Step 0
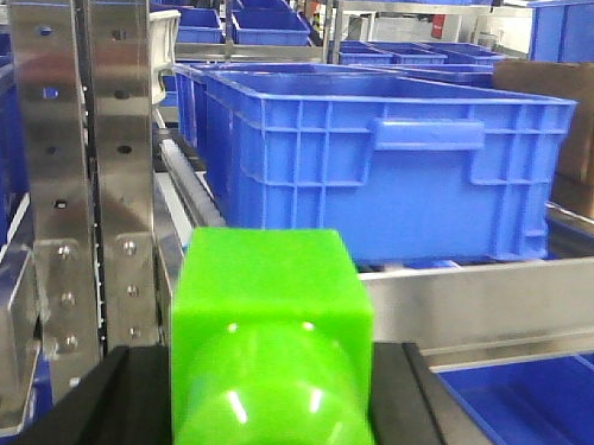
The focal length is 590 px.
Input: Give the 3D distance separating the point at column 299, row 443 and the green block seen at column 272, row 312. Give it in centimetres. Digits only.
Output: 1.9
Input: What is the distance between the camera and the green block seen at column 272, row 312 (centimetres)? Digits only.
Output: 8.6
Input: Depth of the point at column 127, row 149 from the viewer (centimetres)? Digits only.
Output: 51.8
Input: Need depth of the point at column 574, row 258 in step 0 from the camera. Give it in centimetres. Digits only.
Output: 70.2
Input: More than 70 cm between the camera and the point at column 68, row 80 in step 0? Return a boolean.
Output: false
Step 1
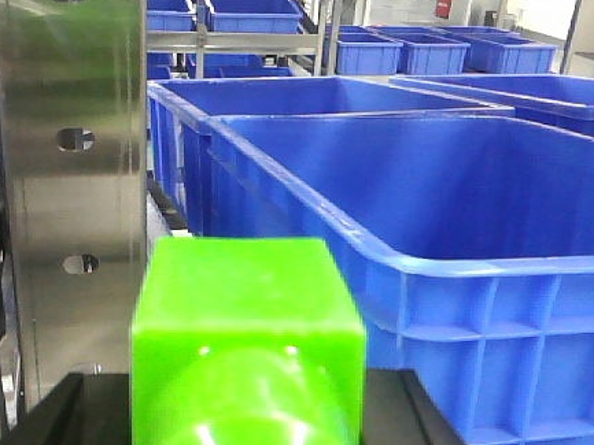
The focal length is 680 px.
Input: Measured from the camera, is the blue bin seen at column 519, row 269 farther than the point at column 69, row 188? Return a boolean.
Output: true
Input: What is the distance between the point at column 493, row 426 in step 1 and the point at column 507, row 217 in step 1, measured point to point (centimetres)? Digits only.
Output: 42.6
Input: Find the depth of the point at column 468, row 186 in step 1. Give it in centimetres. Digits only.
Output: 70.8
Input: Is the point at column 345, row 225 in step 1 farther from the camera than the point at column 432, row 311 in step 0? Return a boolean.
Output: false
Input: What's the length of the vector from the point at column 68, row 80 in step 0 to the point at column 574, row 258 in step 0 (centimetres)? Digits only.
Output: 57.8
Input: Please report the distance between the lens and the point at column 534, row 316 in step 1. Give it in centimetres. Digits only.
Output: 27.5
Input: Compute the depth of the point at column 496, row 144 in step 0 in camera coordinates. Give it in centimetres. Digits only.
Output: 55.5
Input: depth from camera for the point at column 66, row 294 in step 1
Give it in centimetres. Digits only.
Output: 23.7
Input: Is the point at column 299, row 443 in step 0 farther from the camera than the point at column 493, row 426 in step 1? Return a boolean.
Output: false
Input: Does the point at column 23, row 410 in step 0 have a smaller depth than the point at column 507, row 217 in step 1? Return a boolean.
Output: true
